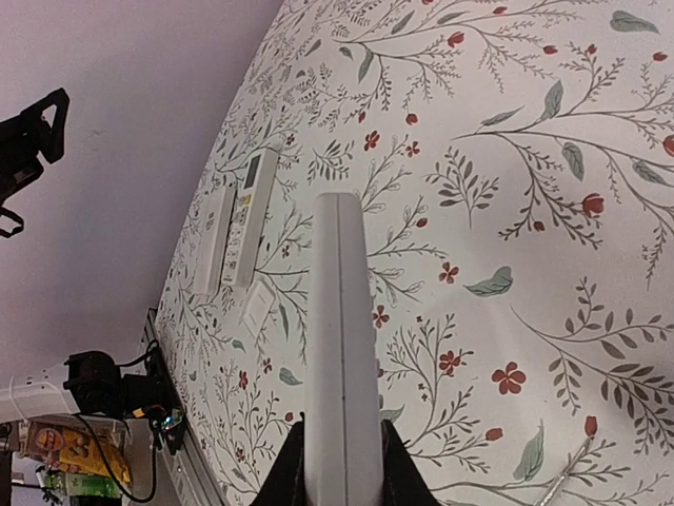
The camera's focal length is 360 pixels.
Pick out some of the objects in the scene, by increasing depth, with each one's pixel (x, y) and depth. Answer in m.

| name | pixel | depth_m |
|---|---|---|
| silver pen | [555, 488] | 0.119 |
| white remote control | [252, 199] | 0.357 |
| white remote control | [220, 202] | 0.431 |

